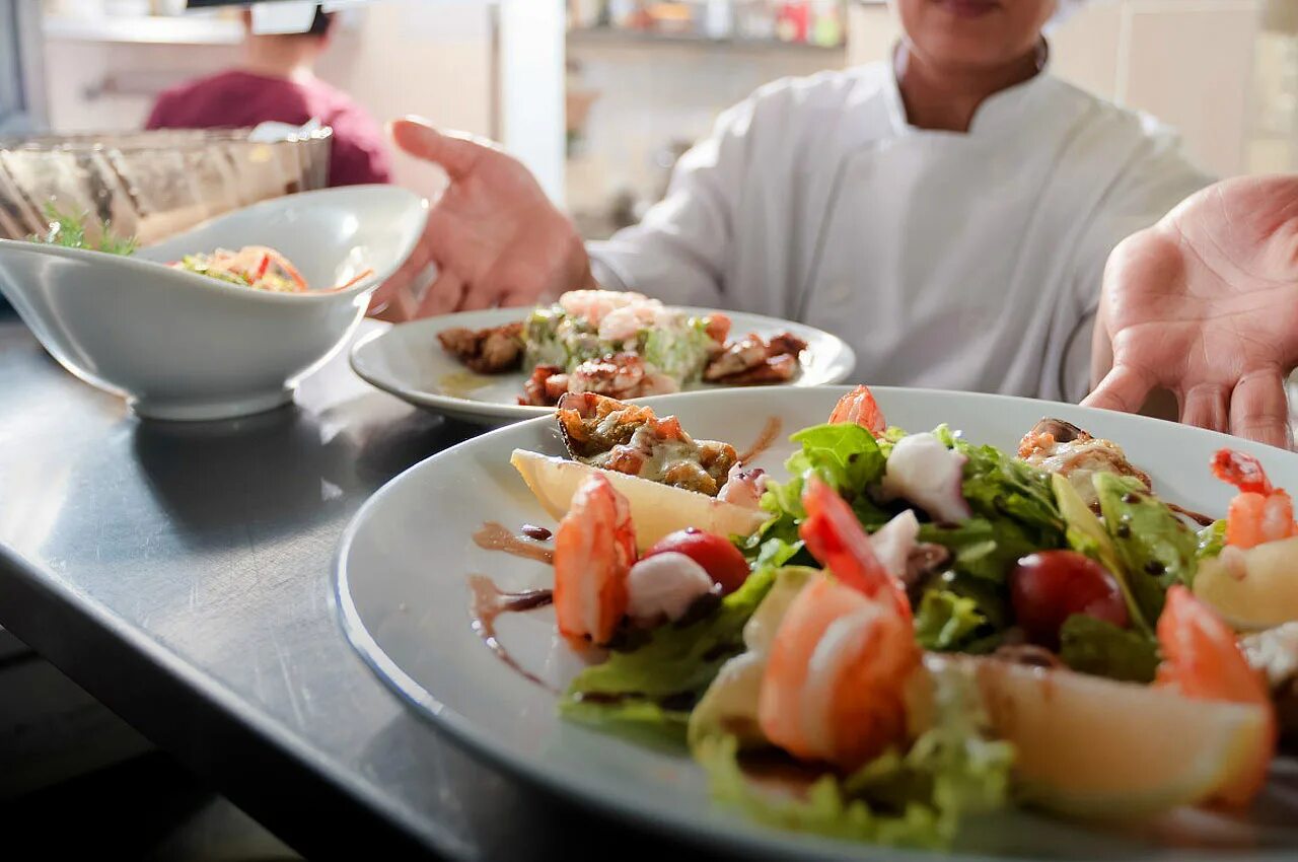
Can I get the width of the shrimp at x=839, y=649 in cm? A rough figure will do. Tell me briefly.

Something like 4 centimetres.

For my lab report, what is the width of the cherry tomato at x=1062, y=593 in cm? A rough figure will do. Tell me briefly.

Approximately 3 centimetres.

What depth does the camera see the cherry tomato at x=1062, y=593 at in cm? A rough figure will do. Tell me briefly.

Estimated at 46 centimetres.

